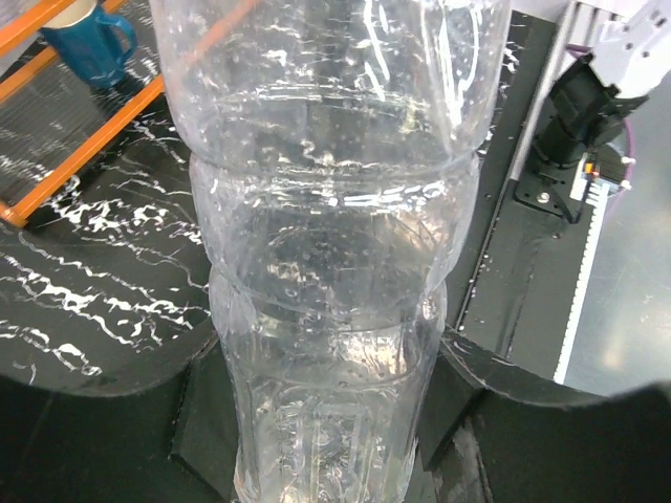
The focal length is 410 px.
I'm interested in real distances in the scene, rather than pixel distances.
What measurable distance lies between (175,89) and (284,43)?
0.075ft

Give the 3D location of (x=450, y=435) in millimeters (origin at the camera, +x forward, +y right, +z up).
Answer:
(87, 24, -39)

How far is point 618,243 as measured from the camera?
0.53m

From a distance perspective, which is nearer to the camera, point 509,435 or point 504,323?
point 509,435

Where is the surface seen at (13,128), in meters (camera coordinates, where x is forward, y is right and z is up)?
(0.572, -0.458, 0.180)

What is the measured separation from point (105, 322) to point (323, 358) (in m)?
0.48

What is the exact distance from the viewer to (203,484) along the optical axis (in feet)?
0.28

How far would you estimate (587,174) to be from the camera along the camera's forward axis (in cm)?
56.6

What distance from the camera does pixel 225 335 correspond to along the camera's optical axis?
0.311 feet

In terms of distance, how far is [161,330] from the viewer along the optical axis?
47.9 centimetres

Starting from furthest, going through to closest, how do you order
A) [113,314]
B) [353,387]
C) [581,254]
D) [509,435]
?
[581,254]
[113,314]
[353,387]
[509,435]

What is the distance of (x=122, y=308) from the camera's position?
19.18 inches

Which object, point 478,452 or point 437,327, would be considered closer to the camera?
point 478,452

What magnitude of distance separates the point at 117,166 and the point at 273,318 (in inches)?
22.34

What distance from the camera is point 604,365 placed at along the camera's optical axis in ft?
1.56

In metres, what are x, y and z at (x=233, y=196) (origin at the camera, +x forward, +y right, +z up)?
(0.078, -0.020, 0.011)

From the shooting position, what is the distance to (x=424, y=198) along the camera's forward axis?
0.263ft

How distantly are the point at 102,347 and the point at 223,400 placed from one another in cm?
45.4

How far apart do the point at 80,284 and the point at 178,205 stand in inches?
5.98

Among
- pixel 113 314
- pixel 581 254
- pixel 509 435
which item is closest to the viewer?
pixel 509 435

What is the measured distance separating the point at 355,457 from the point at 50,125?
0.67 meters

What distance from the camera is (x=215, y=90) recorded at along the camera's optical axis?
7.1cm

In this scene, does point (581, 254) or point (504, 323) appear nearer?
point (504, 323)
